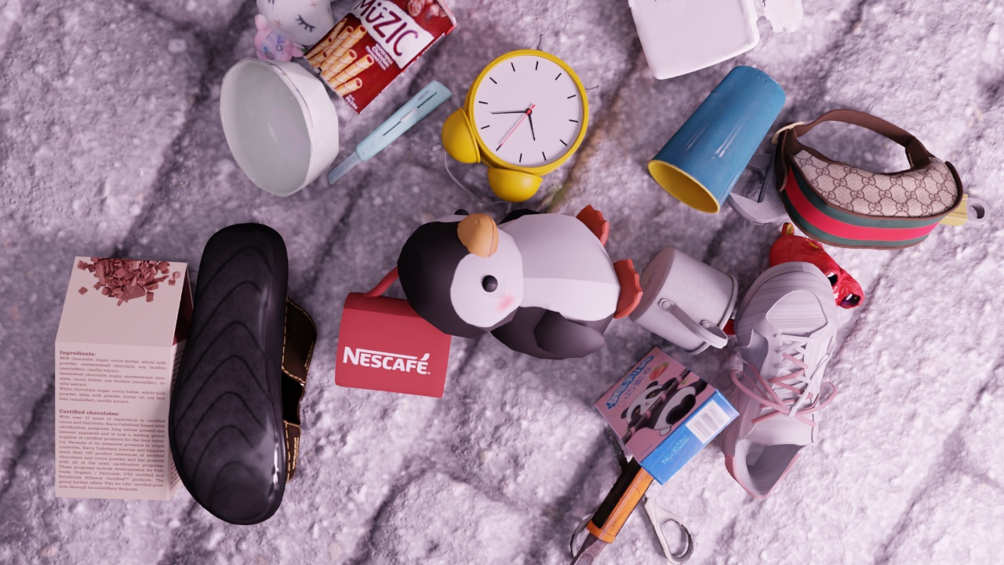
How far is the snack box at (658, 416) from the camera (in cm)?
64.8
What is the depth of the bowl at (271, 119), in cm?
62.7
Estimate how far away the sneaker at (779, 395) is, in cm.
64.5
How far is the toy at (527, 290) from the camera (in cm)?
61.3
